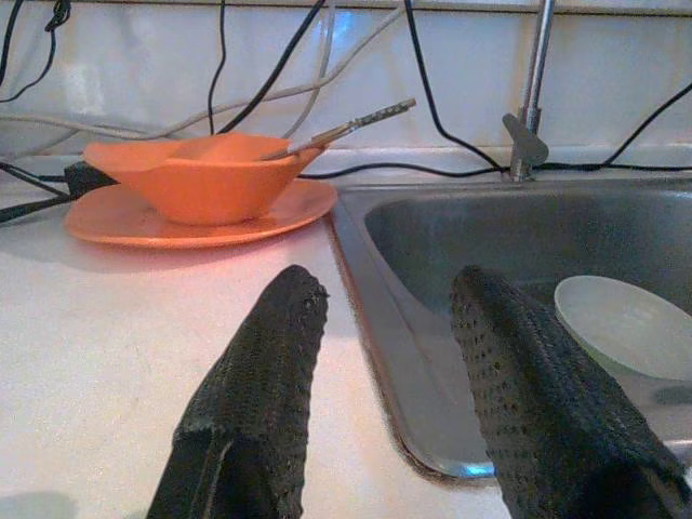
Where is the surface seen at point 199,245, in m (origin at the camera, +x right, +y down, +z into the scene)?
(-0.102, -0.011, 0.297)

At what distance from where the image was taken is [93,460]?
5.57 inches

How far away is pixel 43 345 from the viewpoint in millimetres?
203

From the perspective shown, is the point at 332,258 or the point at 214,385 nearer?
the point at 214,385

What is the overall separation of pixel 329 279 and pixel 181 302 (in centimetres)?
8.9

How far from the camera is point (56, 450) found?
145 millimetres

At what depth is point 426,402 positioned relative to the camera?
16.2 centimetres

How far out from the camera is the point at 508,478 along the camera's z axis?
0.07m

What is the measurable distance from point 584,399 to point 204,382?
0.06 metres

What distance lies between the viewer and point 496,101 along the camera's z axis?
563 millimetres

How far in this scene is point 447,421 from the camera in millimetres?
153

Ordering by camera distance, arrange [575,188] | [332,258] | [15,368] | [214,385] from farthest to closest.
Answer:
[575,188], [332,258], [15,368], [214,385]

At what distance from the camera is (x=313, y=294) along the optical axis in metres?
0.09

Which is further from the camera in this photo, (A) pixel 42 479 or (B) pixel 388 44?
(B) pixel 388 44

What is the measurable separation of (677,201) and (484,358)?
577mm

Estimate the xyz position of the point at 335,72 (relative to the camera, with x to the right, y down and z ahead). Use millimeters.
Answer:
(-15, -203, 467)

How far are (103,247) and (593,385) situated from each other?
1.124 feet

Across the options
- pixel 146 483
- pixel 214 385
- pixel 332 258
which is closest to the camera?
pixel 214 385

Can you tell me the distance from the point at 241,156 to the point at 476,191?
0.27 m

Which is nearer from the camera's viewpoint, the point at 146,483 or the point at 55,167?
the point at 146,483

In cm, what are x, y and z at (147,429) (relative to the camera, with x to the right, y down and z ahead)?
(-7.2, 5.9, 15.5)

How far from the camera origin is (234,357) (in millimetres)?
69

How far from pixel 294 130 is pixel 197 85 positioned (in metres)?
0.12
